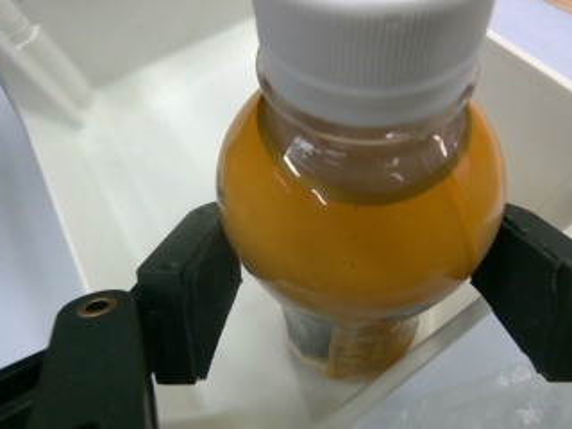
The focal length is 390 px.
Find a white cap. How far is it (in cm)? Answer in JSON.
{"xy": [369, 61], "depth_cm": 4.7}
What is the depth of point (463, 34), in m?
0.05
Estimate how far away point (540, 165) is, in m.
0.17
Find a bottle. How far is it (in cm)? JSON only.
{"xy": [360, 170], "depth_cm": 5.9}
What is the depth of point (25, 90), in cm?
23.3
